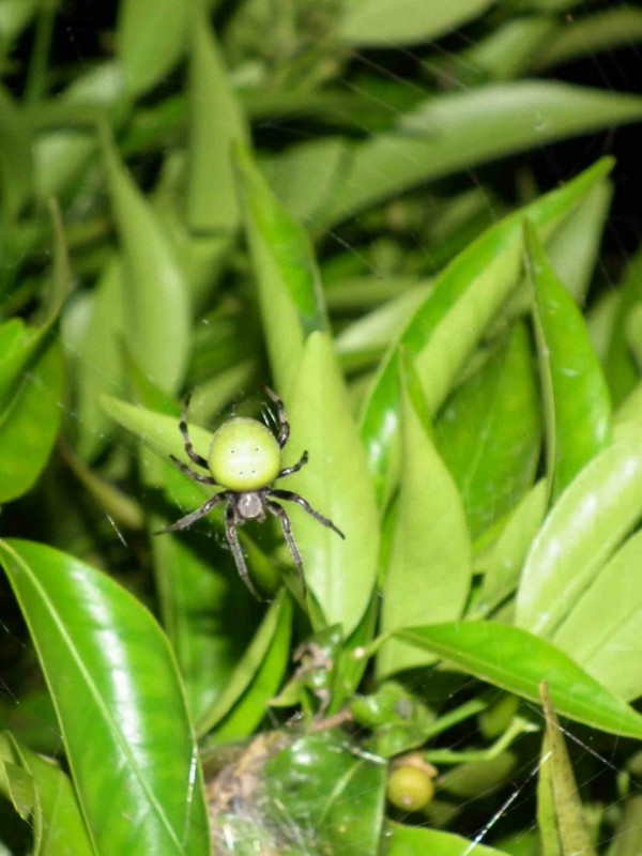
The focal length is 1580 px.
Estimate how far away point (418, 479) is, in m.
0.186
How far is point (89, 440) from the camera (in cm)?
26.0
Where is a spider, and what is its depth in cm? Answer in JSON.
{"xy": [247, 480], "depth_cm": 22.9}
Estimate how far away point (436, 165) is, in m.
0.303
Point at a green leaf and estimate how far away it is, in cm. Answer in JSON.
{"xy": [458, 318], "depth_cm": 21.0}
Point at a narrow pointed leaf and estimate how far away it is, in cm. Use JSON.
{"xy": [566, 375], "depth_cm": 20.3}
